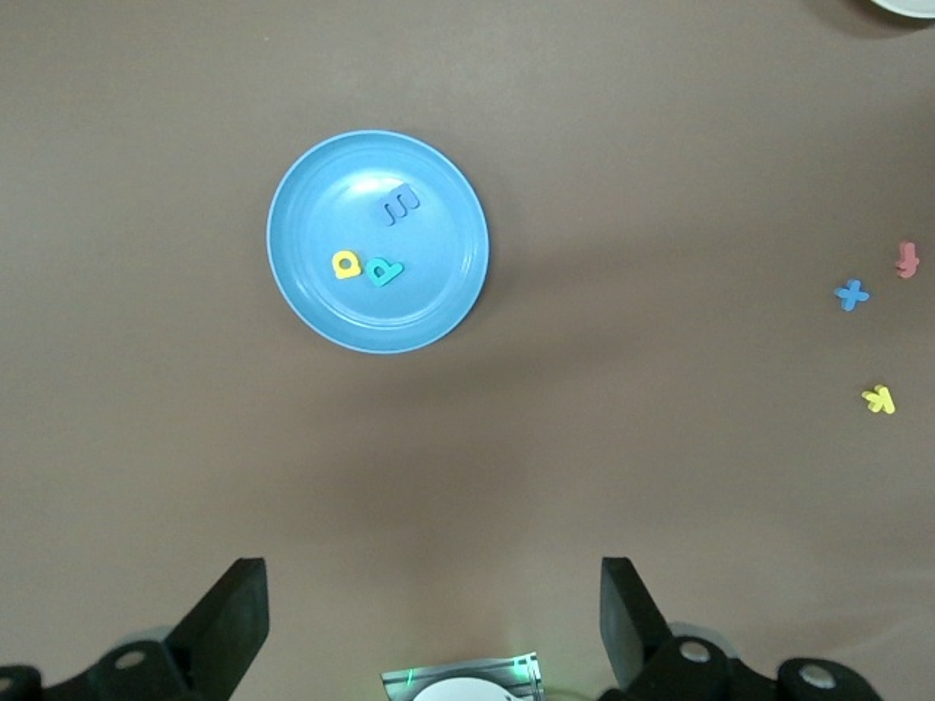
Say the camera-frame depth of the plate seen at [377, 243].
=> 51.9 cm
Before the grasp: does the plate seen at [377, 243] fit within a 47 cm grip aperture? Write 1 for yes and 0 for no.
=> 1
